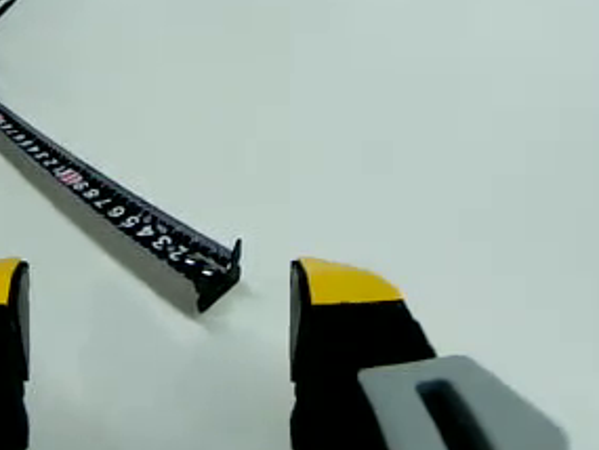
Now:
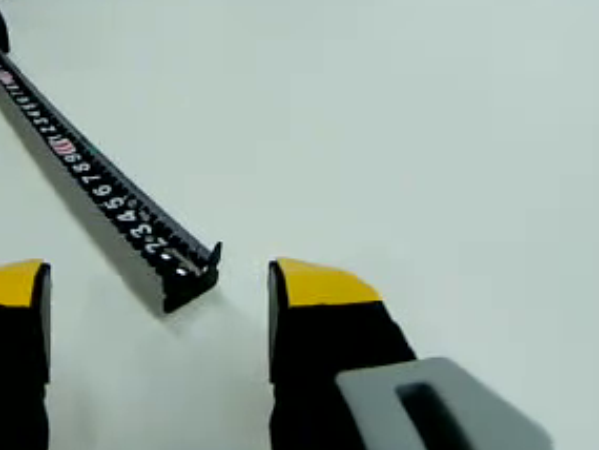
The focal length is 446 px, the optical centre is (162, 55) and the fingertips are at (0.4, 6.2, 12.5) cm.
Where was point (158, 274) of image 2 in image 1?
[188, 278]
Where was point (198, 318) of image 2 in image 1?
[228, 313]
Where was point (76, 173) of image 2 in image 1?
[88, 199]
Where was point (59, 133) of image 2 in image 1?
[63, 164]
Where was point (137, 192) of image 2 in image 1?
[150, 208]
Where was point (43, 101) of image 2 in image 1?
[39, 137]
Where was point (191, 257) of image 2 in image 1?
[214, 257]
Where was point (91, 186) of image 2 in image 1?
[105, 209]
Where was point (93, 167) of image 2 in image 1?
[103, 191]
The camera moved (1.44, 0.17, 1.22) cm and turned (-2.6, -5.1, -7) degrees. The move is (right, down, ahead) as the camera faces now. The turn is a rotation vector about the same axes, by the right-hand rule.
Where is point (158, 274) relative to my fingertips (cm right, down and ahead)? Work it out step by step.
Same point in image 1: (188, 278)
Lens distortion: large, but it has little effect on this depth
With the camera's turn undone = (188, 278) rotated by (2.6, 5.1, 7) degrees = (201, 258)
Disparity in x = 201 - 158 = 43 px
Pixels from centre = 201 - 162 = 39 px
Depth = (focal length * move right - pixels from centre * move ahead) / disparity = (446 * 1.44 - 39 * 1.22) / 43 = (642.24 - 47.58) / 43 = 594.66 / 43 = 13.8 cm
Right of the camera: about -0.1 cm
Down from the camera: about 7.4 cm
Offset = (right, down, depth) - fingertips = (-0.1, 7.4, 13.8) - (0.4, 6.2, 12.5) = (-0.5, 1.2, 1.3) cm
Is that point where the fingertips would close? maybe
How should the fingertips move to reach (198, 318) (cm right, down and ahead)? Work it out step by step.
Same point in image 1: (228, 313)
Lens distortion: large, but it has little effect on this depth
With the camera's turn undone = (228, 313) rotated by (2.6, 5.1, 7) degrees = (236, 298)
Disparity in x = 236 - 198 = 38 px
Pixels from centre = 236 - 162 = 74 px
Depth = (focal length * move right - pixels from centre * move ahead) / disparity = (446 * 1.44 - 74 * 1.22) / 38 = (642.24 - 90.28) / 38 = 551.96 / 38 = 14.5 cm
Right of the camera: about 1.3 cm
Down from the camera: about 9.8 cm
Offset = (right, down, depth) - fingertips = (1.3, 9.8, 14.5) - (0.4, 6.2, 12.5) = (0.9, 3.6, 2.0) cm
Is that point where the fingertips would close? no
